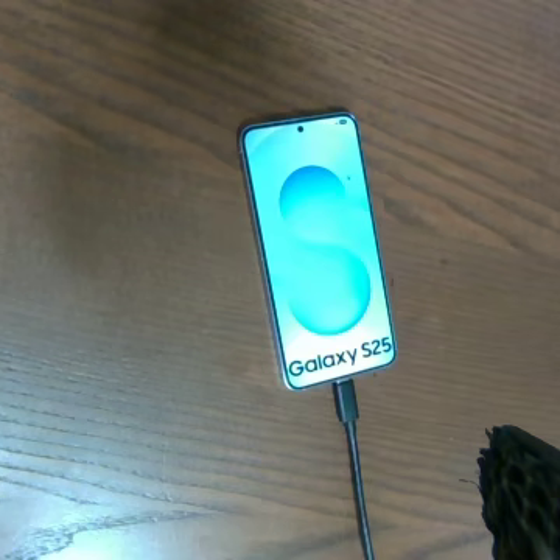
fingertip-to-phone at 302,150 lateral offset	right: 0.047 metres
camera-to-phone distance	0.274 metres
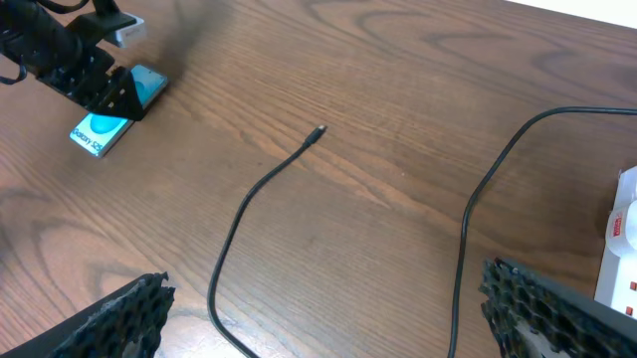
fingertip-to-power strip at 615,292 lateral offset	right: 0.254 metres
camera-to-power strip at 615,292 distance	0.272 metres
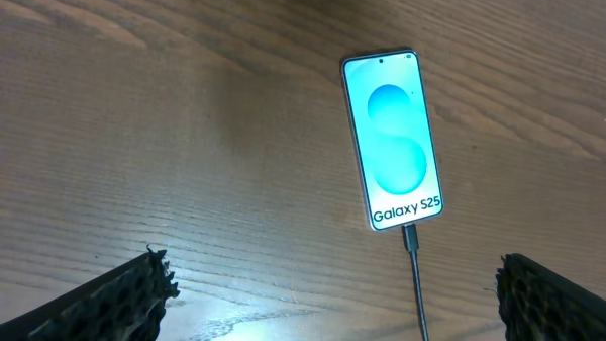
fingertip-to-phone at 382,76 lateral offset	right: 0.047 metres
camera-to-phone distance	0.274 metres
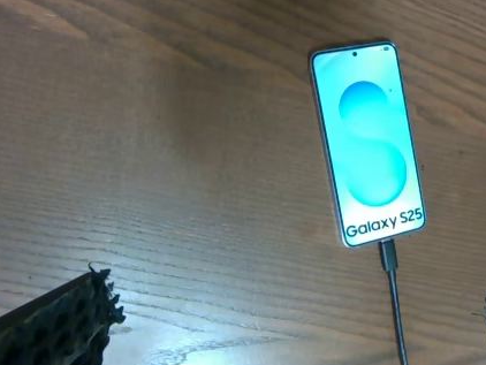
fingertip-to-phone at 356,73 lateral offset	right: 0.047 metres
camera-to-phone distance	0.274 metres
